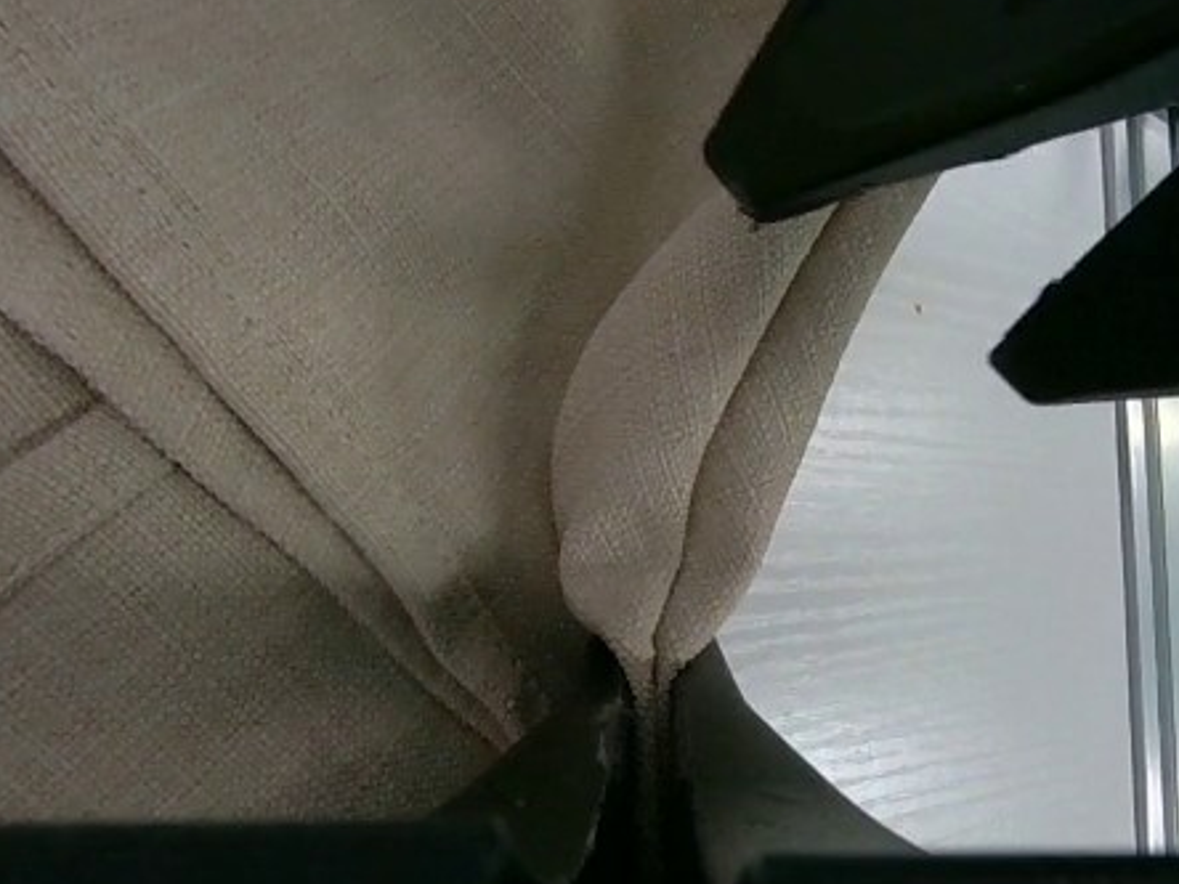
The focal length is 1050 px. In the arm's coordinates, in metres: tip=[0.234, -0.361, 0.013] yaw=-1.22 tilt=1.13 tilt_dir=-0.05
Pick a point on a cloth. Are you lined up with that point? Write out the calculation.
Cloth: at (304, 349)
Spot straight below the gripper: (616, 644)
Error right in the image ≈ -0.050 m
Error up in the image ≈ 0.036 m
Image right, in the arm's axes = (cos(yaw), sin(yaw)) = (cos(-1.22), sin(-1.22)) = (0.344, -0.939)
Image up, in the arm's axes = (-sin(yaw), cos(yaw)) = (0.939, 0.344)
Move = error right · image right + error up · image up = -0.050 · (0.344, -0.939) + 0.036 · (0.939, 0.344) = (0.017, 0.059) m
New position = tip + move = (0.234, -0.361) + (0.017, 0.059) = (0.251, -0.302) m
Distance to move = √(0.017² + 0.059²) = 0.061 m
Lined up (within 0.02 m)? 0.061 ≥ 0.02, so no
